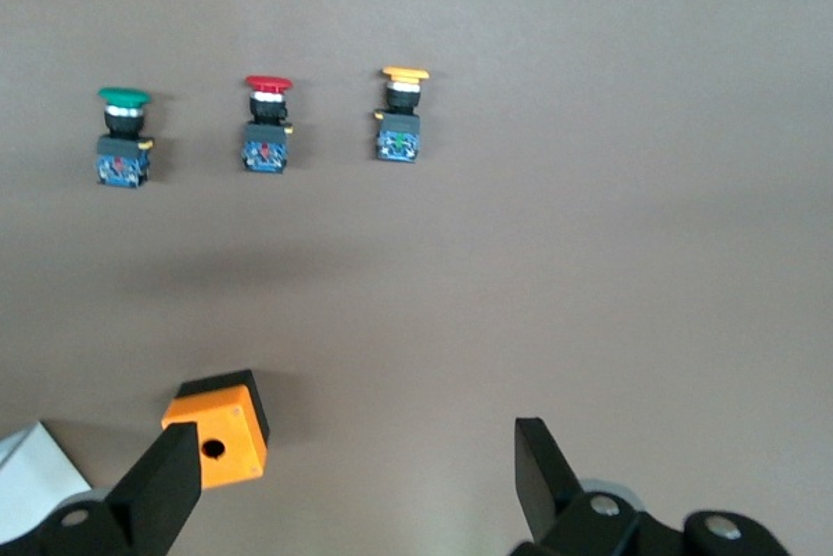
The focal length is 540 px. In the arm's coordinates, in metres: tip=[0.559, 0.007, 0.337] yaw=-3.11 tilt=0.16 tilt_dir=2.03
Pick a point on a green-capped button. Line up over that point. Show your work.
Green-capped button: at (129, 99)
Spot straight below the gripper: (352, 204)
Gap right in the picture ~ -0.173 m
Gap up in the picture ~ 0.099 m
Picture right, in the arm's axes = (cos(yaw), sin(yaw)) = (cos(-3.11), sin(-3.11)) = (-1.000, -0.032)
Picture up, in the arm's axes = (-sin(yaw), cos(yaw)) = (0.032, -1.000)
Move = gap right * picture right + gap up * picture up = -0.173 * (-1.000, -0.032) + 0.099 * (0.032, -1.000) = (0.176, -0.093) m
Target = tip + move = (0.559, 0.007) + (0.176, -0.093) = (0.735, -0.086) m
Distance to move = sqrt(0.176**2 + (-0.093)**2) = 0.199 m
Lined up already (within 0.02 m)? 0.199 >= 0.02, so no
